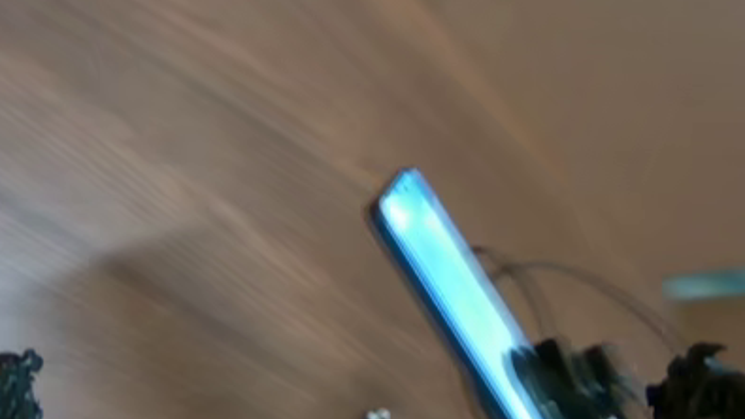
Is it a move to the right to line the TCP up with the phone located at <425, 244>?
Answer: Yes.
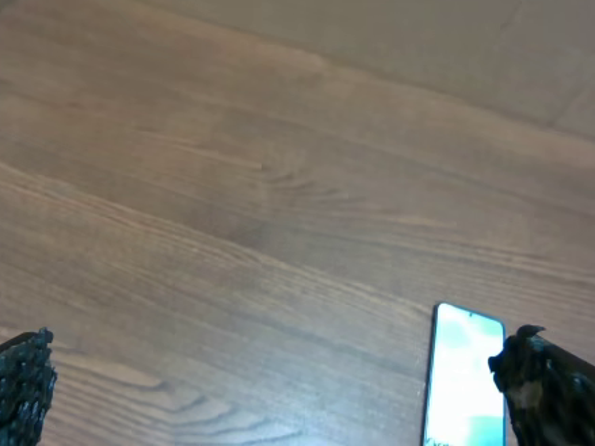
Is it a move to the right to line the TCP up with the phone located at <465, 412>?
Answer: Yes.
